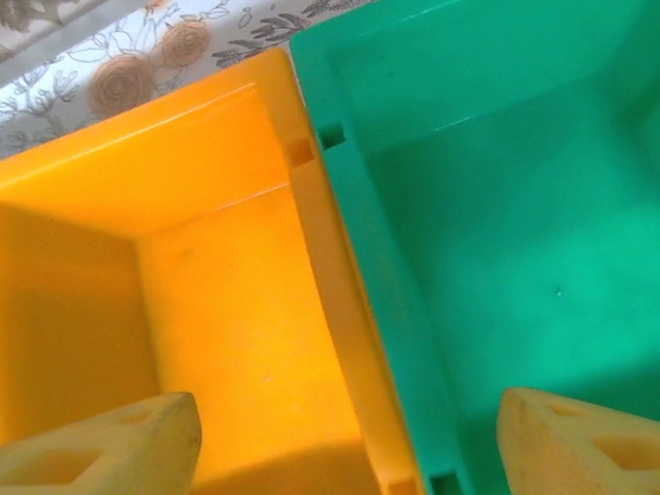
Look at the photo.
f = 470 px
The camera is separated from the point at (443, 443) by 4 in.
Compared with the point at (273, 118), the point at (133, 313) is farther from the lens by 3 in.
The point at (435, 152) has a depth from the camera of 8 in.
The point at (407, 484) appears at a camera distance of 4 in.
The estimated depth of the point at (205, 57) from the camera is 9 in.
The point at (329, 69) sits 5 in from the camera.
